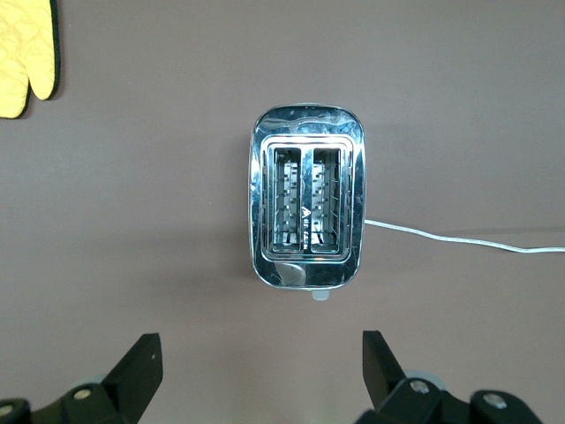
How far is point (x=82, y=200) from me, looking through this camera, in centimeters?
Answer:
65.5
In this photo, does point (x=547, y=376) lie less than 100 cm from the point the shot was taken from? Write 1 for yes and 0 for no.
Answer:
1
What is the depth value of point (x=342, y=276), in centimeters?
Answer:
47.4
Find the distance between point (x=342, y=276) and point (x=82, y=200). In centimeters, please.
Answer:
51.6
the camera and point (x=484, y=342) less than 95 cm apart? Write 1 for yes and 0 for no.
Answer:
1
